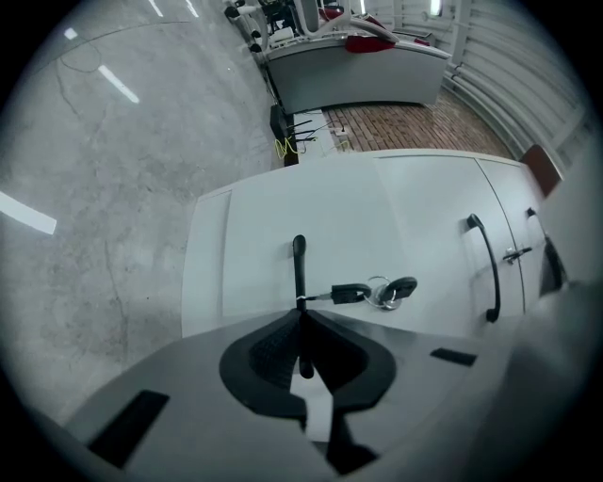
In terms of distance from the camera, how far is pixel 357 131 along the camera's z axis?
0.864 metres

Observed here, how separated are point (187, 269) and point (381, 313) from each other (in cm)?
23.9

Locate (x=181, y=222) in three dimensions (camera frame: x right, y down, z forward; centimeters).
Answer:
(-17.7, -2.8, 17.6)

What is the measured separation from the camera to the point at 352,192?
140mm

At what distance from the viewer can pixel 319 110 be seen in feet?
3.278

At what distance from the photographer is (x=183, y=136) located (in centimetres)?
16.9

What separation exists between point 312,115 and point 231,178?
118.1 cm

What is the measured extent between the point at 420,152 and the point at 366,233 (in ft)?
0.485

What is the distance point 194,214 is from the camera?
198 millimetres

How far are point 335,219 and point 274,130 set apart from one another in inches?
32.43

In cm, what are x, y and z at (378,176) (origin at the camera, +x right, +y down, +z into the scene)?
(8.8, -7.3, 14.1)

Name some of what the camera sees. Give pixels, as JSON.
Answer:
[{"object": "slim black handle", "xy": [299, 266]}, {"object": "key", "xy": [351, 293]}, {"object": "end drawer", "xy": [247, 247]}]

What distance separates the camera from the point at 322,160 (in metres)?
0.163

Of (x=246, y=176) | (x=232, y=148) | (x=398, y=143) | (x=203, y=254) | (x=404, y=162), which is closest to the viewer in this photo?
(x=404, y=162)

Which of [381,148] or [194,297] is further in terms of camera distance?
[381,148]

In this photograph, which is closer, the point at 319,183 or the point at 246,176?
the point at 319,183

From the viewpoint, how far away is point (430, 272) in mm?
102

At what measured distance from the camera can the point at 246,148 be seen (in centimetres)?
38.5
